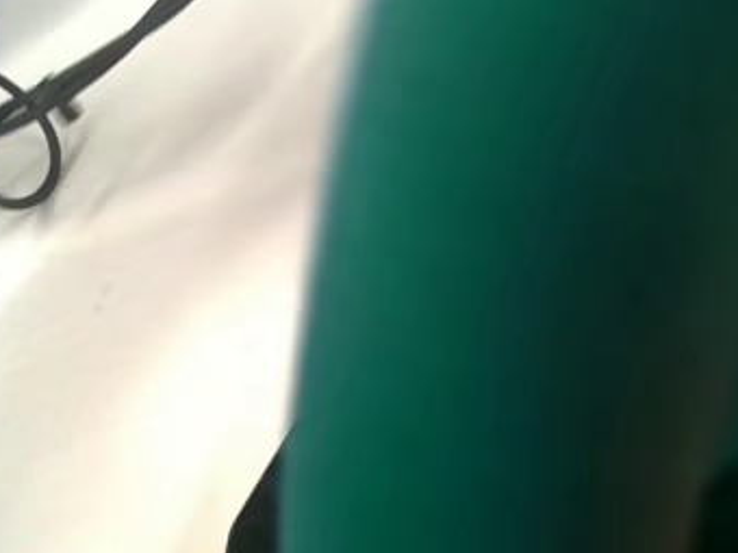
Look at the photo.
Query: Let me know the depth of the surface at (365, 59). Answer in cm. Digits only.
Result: 6.2
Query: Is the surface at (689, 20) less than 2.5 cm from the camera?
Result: nope
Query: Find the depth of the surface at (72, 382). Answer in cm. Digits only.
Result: 28.9
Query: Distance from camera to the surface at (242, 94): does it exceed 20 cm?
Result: yep
